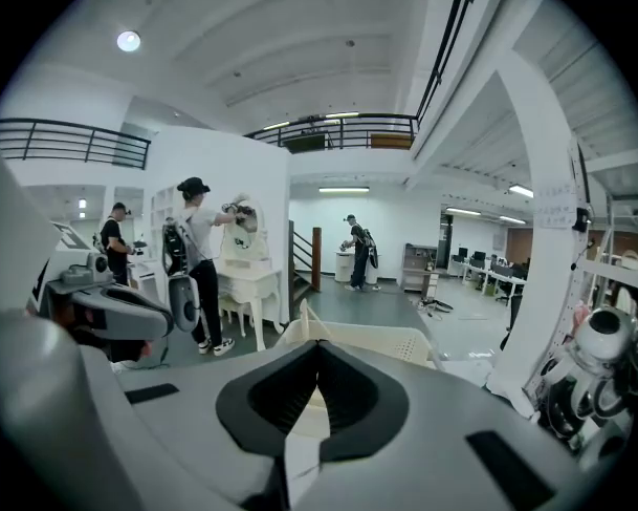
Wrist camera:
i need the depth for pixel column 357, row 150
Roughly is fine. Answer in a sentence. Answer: Measured from the camera, pixel column 357, row 150 is 2.7 m away.
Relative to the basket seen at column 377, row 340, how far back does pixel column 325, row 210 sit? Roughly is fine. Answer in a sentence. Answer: The depth of pixel column 325, row 210 exceeds that of the basket seen at column 377, row 340 by 3.7 m.
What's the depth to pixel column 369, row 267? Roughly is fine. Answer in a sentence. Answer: The z-distance from the camera to pixel column 369, row 267 is 3.7 m.
